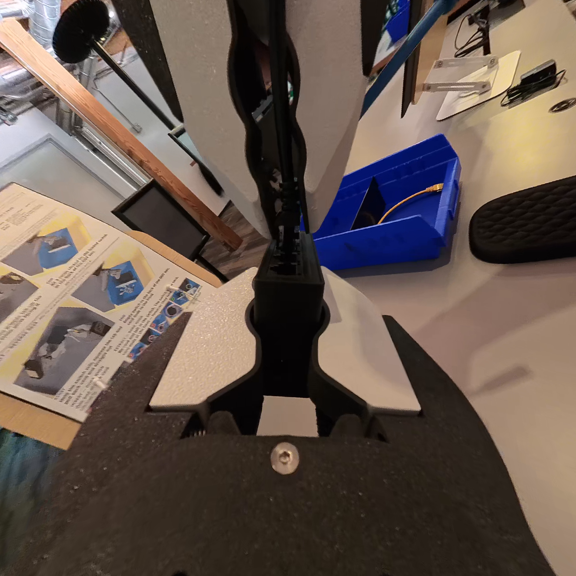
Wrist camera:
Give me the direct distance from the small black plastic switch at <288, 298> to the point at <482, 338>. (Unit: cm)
Somewhere around 31.2 centimeters.
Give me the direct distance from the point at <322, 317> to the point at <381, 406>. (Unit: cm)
Somewhere around 3.9 centimeters.
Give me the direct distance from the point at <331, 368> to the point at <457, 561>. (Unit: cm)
Somewhere around 4.2 centimeters.
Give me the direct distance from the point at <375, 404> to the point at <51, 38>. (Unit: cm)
Somewhere around 412.7 centimeters.
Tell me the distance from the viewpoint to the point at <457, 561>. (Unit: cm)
The camera is 3.8 centimeters from the point at <457, 561>.
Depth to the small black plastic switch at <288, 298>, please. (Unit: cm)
The depth is 8.2 centimeters.
